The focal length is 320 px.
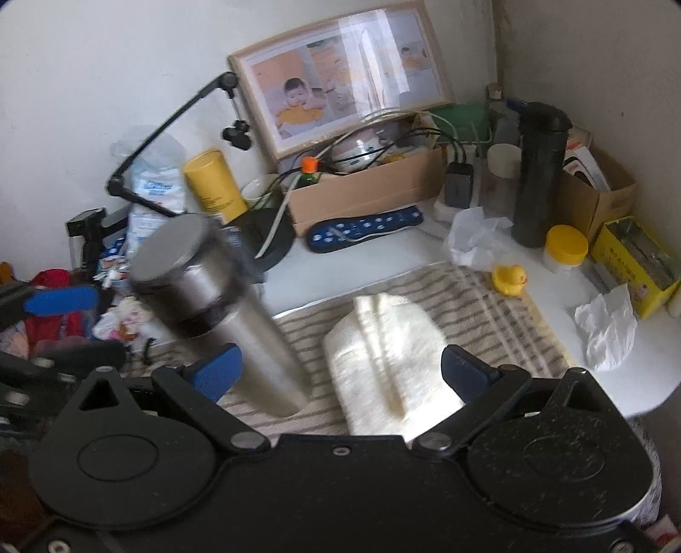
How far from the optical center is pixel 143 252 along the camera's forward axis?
19.0cm

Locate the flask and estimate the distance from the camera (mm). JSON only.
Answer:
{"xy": [221, 306], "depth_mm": 204}

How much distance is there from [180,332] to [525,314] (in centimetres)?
38.0

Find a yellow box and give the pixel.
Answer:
[636, 266]

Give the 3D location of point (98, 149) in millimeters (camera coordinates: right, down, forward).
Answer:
(-517, -270, 484)

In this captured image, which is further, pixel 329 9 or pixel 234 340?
pixel 329 9

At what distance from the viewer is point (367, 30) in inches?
17.79

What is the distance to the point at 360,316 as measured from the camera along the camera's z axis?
1.118 ft

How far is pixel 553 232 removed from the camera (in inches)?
15.07

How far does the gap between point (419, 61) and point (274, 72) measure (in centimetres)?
27.5

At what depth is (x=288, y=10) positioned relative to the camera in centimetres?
41.4

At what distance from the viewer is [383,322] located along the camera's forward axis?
0.34 meters

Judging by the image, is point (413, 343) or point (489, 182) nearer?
point (413, 343)

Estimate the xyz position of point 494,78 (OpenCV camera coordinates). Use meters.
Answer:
(0.354, -0.459, 0.569)

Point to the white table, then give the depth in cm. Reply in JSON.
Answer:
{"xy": [375, 264], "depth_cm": 47.3}

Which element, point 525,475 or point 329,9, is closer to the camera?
point 525,475

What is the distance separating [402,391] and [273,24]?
0.61 metres

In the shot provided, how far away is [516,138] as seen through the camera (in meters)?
0.48

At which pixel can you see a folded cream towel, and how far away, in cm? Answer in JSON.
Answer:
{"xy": [392, 362], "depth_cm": 31.2}

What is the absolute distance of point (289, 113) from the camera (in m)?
0.52

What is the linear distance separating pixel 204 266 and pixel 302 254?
0.34 meters
